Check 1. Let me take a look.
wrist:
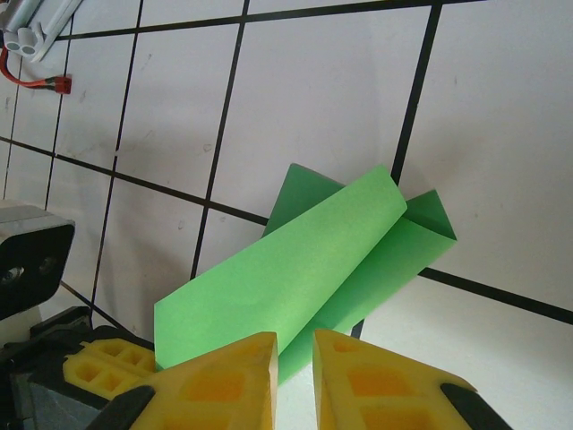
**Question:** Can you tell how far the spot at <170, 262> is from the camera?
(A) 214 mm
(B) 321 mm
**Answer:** A

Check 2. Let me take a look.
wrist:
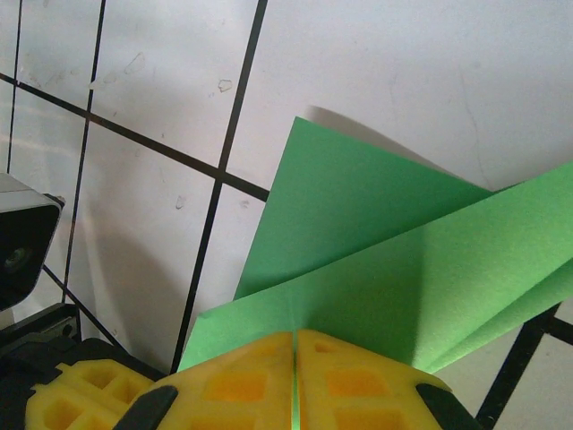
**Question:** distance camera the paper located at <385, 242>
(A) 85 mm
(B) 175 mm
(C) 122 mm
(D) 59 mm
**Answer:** A

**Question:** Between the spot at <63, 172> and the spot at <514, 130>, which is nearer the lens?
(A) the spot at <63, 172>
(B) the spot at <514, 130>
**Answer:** B

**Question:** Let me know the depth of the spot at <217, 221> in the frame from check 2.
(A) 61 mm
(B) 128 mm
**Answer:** B

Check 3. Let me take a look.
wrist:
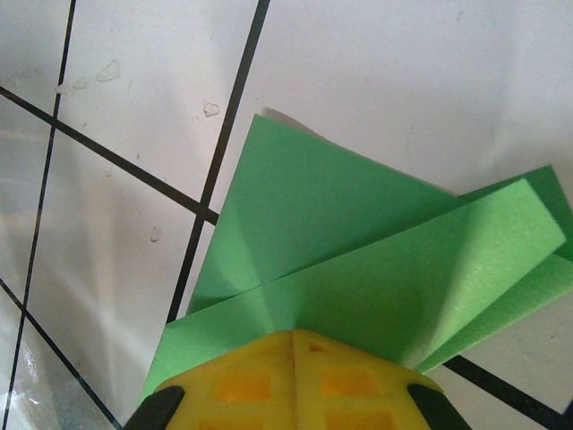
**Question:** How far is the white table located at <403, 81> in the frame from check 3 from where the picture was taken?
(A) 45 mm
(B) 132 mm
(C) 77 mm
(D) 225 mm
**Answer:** C

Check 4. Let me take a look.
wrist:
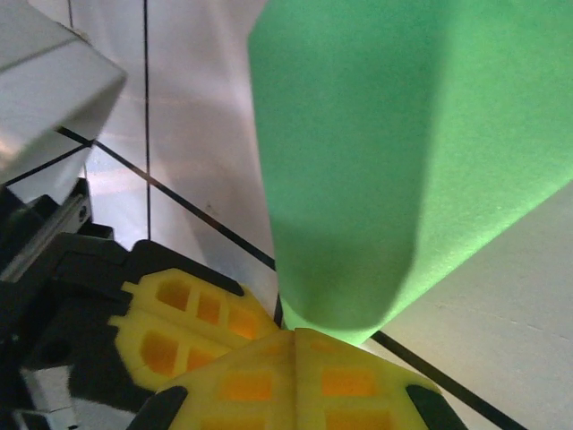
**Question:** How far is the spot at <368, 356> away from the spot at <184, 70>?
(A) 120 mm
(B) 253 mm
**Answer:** A

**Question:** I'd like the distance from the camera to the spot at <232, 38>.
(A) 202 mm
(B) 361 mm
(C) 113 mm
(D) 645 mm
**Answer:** C

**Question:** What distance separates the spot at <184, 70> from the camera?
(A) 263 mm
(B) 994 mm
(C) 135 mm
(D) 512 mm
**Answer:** C

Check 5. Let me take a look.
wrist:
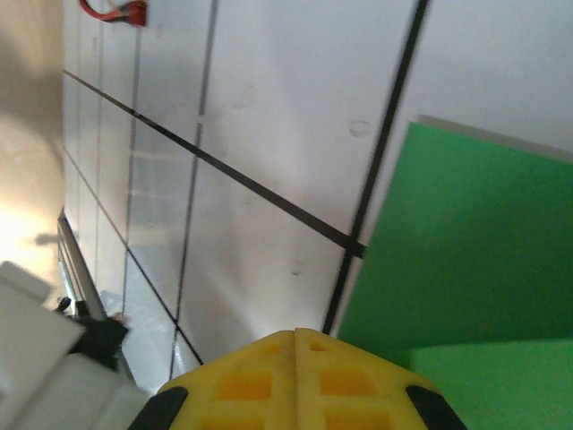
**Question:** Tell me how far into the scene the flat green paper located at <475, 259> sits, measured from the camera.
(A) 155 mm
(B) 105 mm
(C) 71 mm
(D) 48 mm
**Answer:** C

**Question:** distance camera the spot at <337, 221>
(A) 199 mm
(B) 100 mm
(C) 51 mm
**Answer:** B

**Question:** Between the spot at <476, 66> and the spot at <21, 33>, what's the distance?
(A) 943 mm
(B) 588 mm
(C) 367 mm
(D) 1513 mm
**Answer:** B

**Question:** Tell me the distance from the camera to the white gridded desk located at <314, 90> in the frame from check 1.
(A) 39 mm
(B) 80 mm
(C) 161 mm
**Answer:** C

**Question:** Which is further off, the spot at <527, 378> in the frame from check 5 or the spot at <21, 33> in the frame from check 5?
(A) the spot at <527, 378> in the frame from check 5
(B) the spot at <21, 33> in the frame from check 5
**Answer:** B

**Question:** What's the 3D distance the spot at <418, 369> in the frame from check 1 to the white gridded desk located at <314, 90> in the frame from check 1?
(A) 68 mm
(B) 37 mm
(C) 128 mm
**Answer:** C

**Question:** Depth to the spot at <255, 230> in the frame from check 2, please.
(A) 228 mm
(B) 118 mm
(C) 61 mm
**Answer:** B

